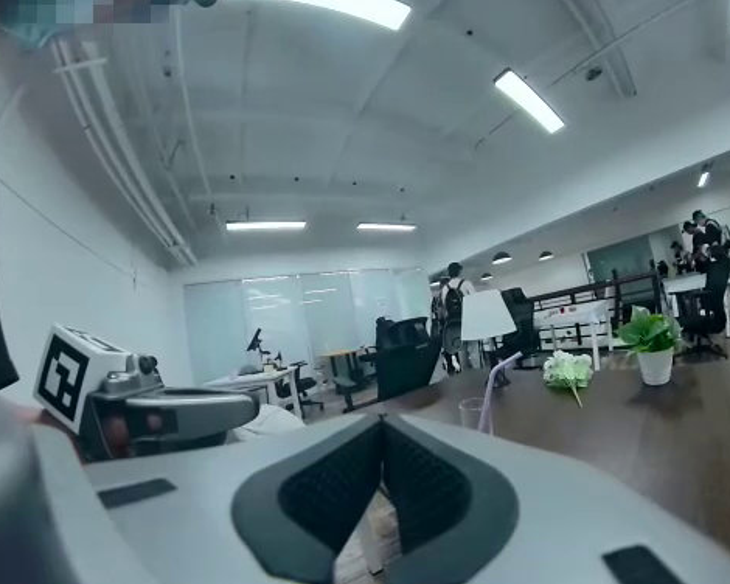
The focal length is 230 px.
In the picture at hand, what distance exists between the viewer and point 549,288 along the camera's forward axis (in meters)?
4.500

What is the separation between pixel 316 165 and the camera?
364.2cm

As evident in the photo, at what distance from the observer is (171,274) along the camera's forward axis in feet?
12.412

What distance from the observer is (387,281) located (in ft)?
17.374

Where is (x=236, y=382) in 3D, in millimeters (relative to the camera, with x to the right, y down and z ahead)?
(-1259, 865, 2073)

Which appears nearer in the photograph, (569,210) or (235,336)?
(569,210)

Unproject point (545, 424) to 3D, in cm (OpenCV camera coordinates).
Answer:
(42.3, 31.4, 41.2)

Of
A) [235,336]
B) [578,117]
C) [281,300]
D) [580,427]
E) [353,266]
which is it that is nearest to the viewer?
[580,427]

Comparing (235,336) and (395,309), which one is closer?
(235,336)

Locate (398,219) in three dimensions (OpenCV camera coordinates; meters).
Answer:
(0.802, -1.787, 5.629)

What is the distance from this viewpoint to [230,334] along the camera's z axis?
397.7 centimetres

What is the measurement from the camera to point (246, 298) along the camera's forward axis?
166.36 inches

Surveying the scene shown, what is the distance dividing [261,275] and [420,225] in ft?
12.837

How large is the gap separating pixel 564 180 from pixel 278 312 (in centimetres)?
536.0

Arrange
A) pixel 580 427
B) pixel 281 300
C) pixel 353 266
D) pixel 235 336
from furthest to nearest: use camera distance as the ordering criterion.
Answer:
1. pixel 353 266
2. pixel 281 300
3. pixel 235 336
4. pixel 580 427

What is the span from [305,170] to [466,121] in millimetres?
2661

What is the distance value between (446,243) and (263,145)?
4104 millimetres

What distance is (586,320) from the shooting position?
6.331 feet

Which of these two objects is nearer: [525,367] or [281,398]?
[525,367]

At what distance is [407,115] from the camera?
2.854 metres

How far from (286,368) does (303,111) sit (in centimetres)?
317.6

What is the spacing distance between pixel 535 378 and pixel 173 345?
186.20 inches

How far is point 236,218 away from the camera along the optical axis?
4.184 meters
